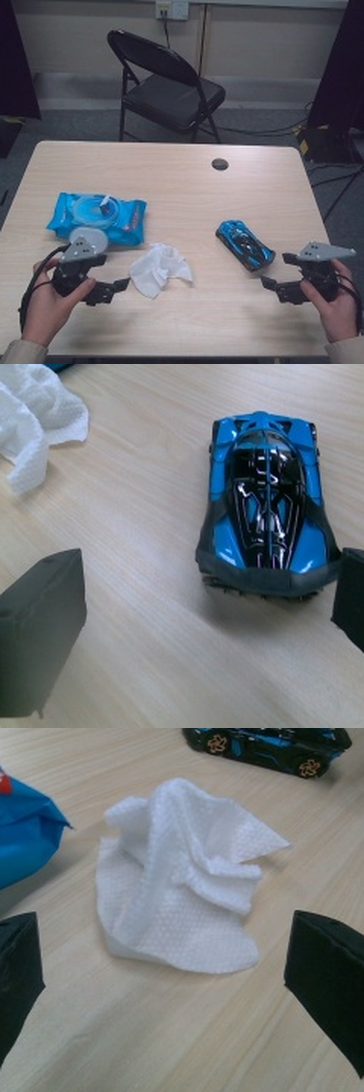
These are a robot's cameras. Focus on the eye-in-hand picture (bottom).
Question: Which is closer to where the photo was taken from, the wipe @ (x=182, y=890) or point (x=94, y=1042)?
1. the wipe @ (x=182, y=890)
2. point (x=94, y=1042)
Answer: 2

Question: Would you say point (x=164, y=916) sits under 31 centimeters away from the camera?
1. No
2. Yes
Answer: 2

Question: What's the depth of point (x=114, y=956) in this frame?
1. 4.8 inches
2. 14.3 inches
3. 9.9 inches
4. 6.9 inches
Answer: 4

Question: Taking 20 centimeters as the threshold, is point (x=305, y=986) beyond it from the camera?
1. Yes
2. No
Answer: 2

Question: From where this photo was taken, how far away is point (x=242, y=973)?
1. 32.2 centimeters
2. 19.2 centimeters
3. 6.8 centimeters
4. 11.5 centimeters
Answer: 2

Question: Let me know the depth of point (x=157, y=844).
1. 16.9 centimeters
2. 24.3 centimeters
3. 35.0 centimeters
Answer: 1

